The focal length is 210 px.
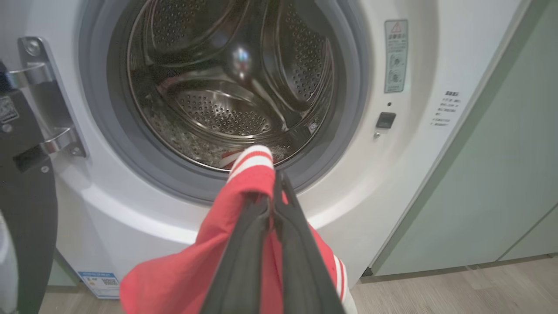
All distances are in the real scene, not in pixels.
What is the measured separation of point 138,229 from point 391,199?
41.0 cm

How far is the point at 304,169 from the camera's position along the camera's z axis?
33.4cm

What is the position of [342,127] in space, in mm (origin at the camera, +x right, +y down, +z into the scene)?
(87, -32, 288)

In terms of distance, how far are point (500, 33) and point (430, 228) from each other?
0.36m

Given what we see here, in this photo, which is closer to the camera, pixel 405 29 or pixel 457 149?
pixel 405 29

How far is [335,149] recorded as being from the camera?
0.31 meters

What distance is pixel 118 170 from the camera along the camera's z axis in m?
0.29

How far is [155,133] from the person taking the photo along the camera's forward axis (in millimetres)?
344

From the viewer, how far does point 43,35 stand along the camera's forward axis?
19.4 centimetres

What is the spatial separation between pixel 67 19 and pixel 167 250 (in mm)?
351

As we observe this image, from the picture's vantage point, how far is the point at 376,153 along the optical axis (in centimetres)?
31.8

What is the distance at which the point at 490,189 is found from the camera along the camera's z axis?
386mm

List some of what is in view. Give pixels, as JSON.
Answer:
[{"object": "held clothes", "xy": [210, 247]}]

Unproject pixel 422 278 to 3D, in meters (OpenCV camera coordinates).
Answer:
(0.430, 0.379, 0.618)

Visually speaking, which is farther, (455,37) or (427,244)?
(427,244)

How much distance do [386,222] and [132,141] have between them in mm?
427

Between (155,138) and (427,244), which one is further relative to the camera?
(427,244)

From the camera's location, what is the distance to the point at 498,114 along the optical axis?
28.9cm
